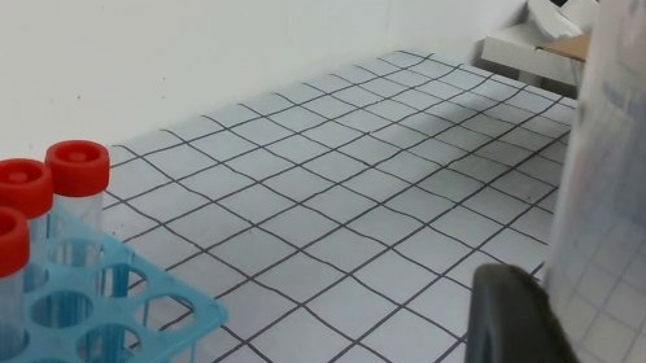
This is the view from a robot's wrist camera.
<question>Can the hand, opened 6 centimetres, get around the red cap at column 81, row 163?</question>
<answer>Yes</answer>
